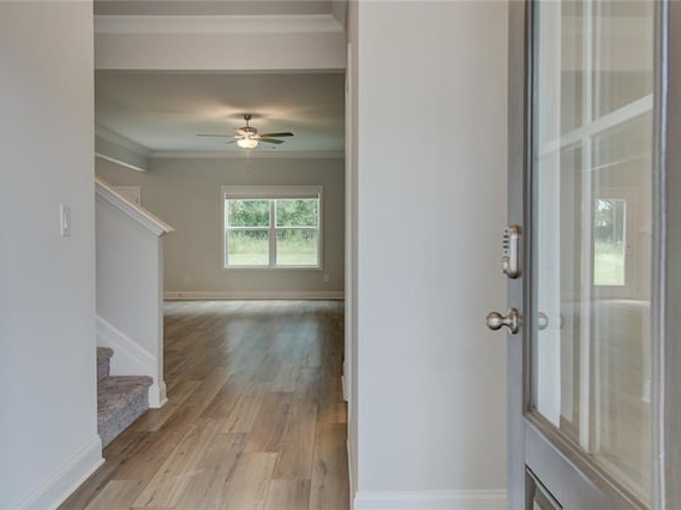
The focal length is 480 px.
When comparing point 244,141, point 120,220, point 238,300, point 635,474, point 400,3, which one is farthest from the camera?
point 238,300

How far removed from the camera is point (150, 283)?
3.05 meters

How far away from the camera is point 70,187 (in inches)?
79.7

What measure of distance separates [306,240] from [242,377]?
5.06m

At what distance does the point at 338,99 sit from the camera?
5219 mm

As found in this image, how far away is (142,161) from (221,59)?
5.27m

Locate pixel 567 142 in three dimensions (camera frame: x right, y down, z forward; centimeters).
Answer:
(43, -21, 91)

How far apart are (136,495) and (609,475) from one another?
192 cm

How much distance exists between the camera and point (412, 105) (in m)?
1.74

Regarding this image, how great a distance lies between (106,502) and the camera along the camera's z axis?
6.40 feet

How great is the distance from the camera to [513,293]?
3.39ft

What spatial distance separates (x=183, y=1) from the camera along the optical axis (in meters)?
3.20

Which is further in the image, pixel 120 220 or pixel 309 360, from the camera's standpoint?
pixel 309 360

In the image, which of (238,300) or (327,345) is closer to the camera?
(327,345)

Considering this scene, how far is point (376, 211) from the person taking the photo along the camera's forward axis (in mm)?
1748

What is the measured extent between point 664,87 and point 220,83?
4.62 m

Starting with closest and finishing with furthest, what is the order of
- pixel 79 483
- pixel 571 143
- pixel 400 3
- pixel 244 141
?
pixel 571 143 < pixel 400 3 < pixel 79 483 < pixel 244 141

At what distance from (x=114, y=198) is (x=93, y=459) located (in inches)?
59.7

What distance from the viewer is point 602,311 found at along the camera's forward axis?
2.74 ft

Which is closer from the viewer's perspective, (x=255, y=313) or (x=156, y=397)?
(x=156, y=397)

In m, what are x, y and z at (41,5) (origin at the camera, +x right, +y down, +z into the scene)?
(-1.12, -0.94, 1.81)

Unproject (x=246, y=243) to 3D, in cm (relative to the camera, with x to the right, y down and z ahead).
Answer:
(-167, -21, 862)

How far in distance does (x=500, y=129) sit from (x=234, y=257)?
728 cm
